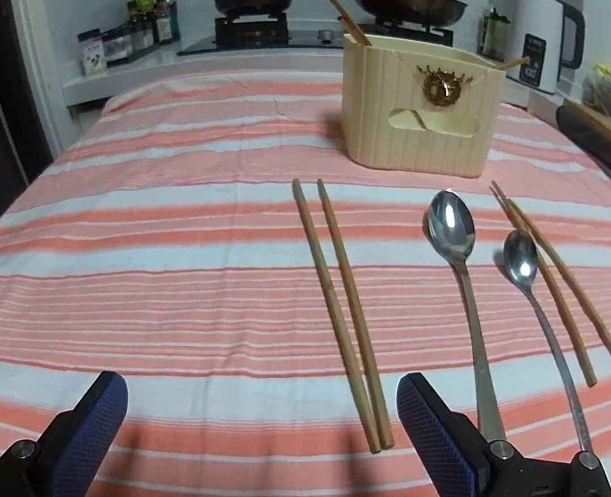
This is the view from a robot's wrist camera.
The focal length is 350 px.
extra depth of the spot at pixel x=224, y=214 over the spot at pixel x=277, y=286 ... 2.3 inches.
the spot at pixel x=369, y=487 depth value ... 5.2 inches.
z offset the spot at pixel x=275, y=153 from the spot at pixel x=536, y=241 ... 3.6 inches.
